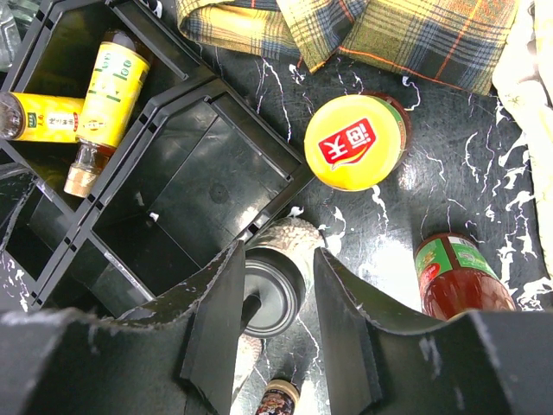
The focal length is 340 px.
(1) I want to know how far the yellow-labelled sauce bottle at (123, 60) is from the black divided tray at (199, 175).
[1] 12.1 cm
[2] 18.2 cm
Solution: [1] 12.1 cm
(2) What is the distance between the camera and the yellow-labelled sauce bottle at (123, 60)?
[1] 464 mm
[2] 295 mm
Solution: [2] 295 mm
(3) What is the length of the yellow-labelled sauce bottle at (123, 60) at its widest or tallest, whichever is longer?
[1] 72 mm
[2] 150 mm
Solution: [2] 150 mm
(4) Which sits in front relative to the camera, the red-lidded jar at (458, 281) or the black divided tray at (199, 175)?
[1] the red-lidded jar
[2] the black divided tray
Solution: [1] the red-lidded jar
